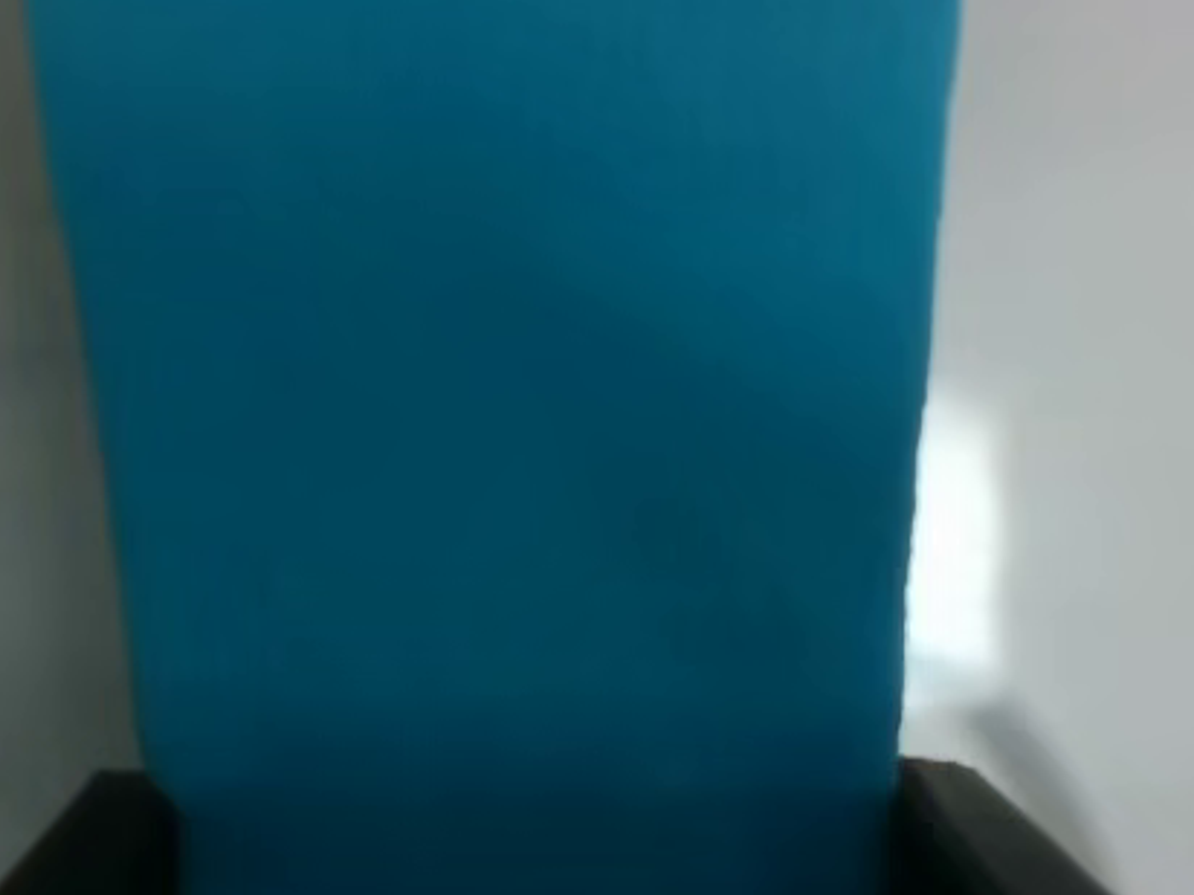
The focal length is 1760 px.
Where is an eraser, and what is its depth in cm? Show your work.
Location: (494, 470)
Edge pixels: (111, 498), (911, 498)
Size in the image = 911 - 111 = 800 px
Real size ≈ 4.7 cm
Depth = focal length * real size / size in the image = 1760 * 4.7 / 800 = 10.3 cm
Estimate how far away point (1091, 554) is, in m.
0.15
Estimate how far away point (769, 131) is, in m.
0.10
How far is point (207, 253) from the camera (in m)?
0.10
